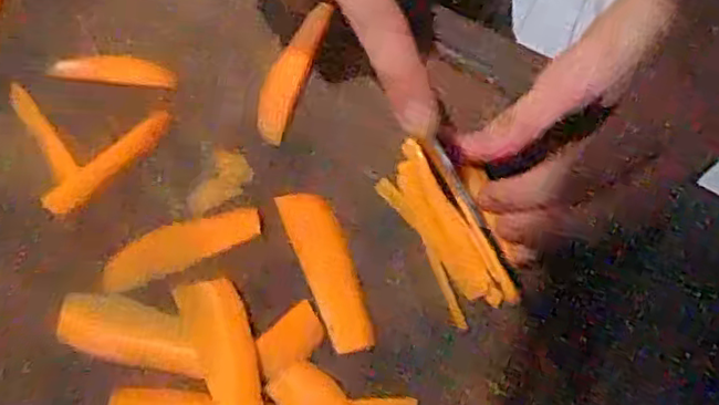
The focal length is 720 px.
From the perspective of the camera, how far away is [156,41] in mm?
360

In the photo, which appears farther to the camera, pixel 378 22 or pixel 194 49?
pixel 194 49

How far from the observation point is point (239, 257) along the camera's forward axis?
32.7 cm

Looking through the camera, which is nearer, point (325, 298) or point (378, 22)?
point (378, 22)

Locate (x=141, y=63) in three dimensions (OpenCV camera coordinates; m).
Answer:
(-0.109, -0.069, 0.356)

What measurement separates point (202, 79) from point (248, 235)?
0.085 metres

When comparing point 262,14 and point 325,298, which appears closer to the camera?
point 325,298

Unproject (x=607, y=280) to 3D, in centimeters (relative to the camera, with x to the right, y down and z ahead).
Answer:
(14.9, 4.7, 42.8)

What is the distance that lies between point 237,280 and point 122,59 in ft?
0.419

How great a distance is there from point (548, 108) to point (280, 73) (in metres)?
0.128

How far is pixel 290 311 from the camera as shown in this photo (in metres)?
0.316

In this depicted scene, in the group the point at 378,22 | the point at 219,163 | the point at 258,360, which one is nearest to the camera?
the point at 378,22

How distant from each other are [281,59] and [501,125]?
4.41 inches

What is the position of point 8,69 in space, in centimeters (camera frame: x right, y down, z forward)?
(-17.4, -6.6, 35.4)

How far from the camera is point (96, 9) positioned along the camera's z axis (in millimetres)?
364

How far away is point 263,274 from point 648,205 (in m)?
0.241

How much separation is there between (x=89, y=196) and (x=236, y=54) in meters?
0.098

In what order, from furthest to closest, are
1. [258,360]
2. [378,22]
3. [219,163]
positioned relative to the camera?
[219,163] → [258,360] → [378,22]

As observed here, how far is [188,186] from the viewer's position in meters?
0.343

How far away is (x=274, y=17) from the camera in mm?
354

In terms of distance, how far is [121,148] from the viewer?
0.339 m

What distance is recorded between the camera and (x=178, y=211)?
33.8cm

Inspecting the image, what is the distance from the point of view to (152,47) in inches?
14.14
